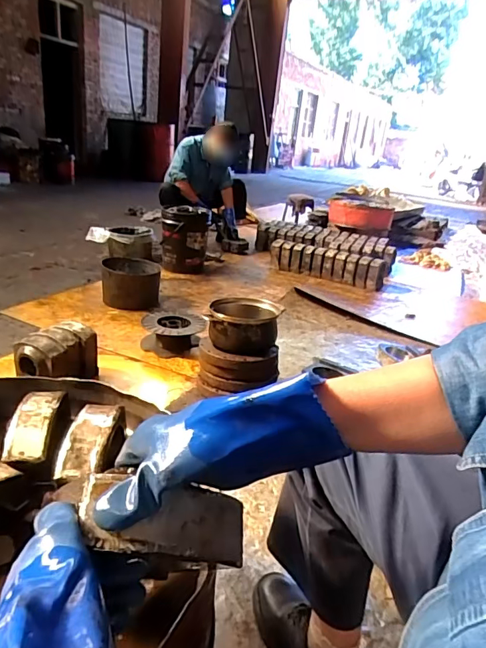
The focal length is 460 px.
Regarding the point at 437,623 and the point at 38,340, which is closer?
the point at 437,623

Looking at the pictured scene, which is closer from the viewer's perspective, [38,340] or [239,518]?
[239,518]

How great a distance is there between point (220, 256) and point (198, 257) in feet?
0.984

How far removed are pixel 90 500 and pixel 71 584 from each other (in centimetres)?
7.8

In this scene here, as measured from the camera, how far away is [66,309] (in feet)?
6.861

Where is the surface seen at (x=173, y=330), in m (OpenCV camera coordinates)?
(-0.260, 0.024, 1.728)

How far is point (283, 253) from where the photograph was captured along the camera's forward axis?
9.581ft

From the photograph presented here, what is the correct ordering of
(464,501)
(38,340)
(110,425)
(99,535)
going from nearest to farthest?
(99,535) → (464,501) → (110,425) → (38,340)

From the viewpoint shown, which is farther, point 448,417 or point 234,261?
point 234,261

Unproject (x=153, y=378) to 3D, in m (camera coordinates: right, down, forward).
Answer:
(-0.328, 0.201, 1.693)

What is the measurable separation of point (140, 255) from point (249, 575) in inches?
87.50

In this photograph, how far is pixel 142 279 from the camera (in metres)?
2.154

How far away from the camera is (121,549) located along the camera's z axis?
1.199 ft

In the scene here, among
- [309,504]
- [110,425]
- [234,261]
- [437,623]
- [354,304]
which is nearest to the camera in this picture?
[437,623]

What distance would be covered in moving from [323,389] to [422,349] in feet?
5.793

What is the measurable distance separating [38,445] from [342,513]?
43.5cm

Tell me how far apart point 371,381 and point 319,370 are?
4.070 feet

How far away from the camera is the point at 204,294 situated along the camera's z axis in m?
2.363

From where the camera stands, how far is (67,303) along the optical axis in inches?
84.50

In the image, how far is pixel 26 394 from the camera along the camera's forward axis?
2.578 ft

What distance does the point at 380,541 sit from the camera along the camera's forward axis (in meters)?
0.533

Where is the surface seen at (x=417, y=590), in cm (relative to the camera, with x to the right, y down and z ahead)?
(18.9, 28.8, 49.7)

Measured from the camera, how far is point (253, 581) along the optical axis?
35.39 inches
